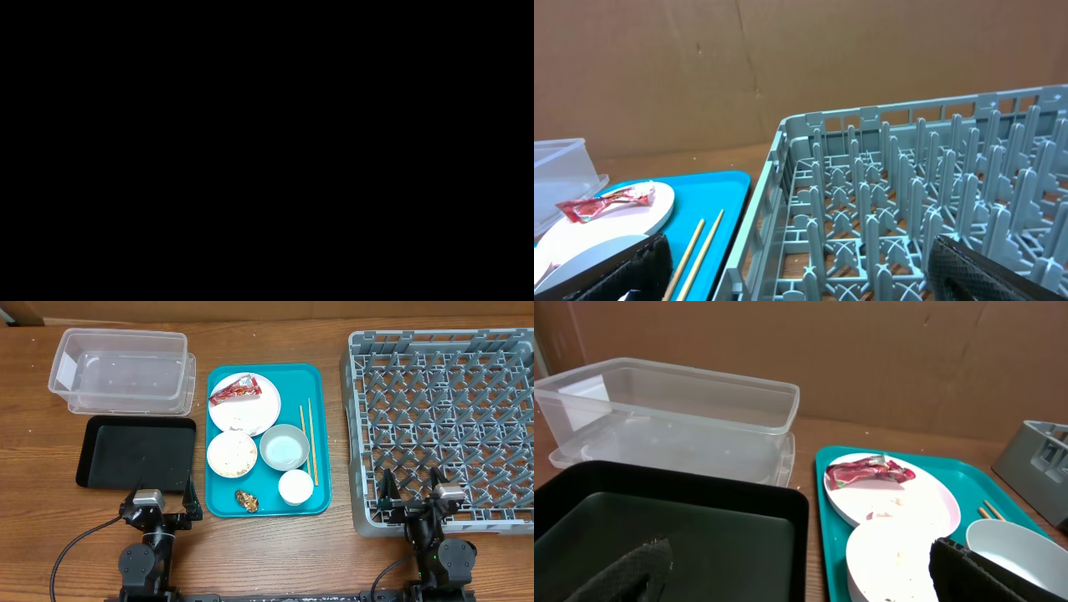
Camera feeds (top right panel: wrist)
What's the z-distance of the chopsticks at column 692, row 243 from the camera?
0.361 meters
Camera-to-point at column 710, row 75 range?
0.582 meters
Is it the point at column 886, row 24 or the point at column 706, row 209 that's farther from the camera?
The point at column 886, row 24
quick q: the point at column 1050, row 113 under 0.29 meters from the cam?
No
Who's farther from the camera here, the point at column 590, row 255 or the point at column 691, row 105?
The point at column 691, row 105
